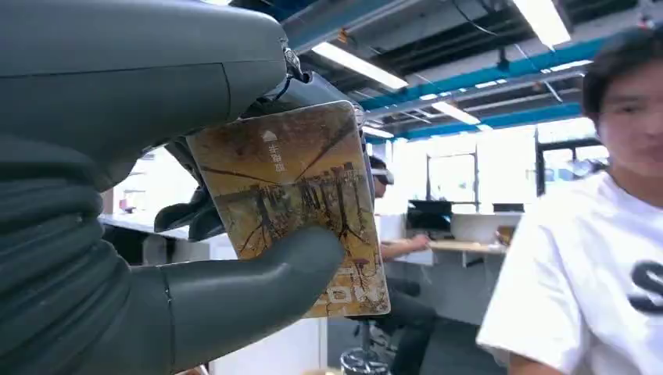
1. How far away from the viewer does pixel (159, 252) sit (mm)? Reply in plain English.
Roughly 947 millimeters from the viewpoint.
